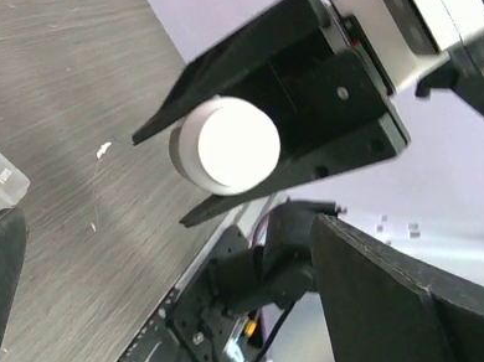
What would you say the width of the white screw cap at (225, 146) is in mm? Digits only.
47

How far does the camera sit from the white screw cap at (225, 146) in mm? Digits only.
225

